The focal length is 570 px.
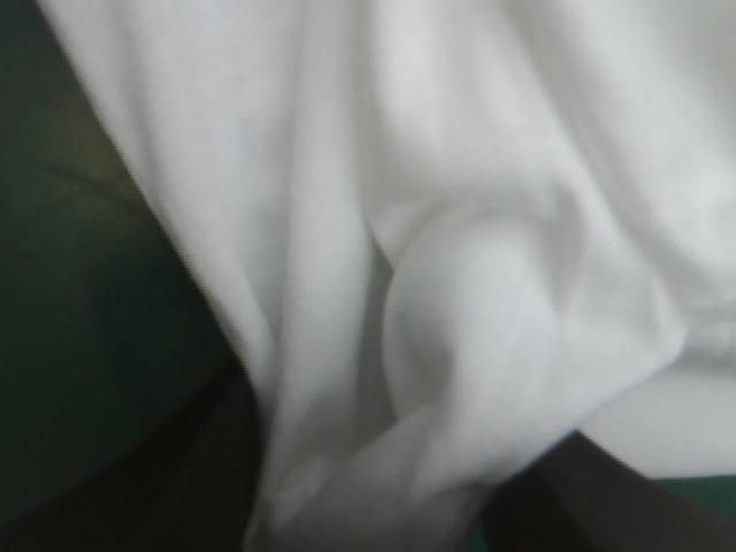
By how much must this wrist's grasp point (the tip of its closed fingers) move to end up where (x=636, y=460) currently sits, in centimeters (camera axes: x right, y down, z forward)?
(5.6, 1.3, 0.0)

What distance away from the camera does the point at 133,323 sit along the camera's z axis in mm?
114

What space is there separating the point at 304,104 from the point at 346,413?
0.183 feet

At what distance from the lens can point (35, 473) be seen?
0.13 metres

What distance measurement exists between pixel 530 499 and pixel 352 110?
66mm

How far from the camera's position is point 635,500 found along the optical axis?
0.07 m

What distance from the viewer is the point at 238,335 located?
0.10 meters

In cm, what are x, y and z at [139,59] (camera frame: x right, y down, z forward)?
(-3.7, -3.1, 9.6)

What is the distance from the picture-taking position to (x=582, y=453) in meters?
0.08

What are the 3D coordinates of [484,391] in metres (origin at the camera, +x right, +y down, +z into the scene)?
(0.019, 0.022, 0.087)

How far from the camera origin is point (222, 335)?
0.11 metres

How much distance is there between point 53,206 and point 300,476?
6.7 centimetres

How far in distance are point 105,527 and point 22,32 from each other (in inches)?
3.08

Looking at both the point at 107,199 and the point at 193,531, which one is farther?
the point at 107,199

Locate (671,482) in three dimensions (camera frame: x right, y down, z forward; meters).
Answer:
(0.070, 0.054, 0.131)

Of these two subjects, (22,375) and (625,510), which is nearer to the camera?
(625,510)

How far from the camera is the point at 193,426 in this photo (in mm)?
88

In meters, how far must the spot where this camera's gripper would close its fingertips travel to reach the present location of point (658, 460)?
0.06

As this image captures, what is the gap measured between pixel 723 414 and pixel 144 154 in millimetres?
122

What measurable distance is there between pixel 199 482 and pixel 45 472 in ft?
0.23

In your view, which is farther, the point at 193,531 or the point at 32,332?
the point at 32,332

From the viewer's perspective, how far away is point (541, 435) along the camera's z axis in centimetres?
8.5

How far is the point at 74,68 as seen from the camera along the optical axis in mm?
97

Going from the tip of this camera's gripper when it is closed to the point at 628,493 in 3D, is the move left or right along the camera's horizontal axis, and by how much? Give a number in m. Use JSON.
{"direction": "right", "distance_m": 0.031}
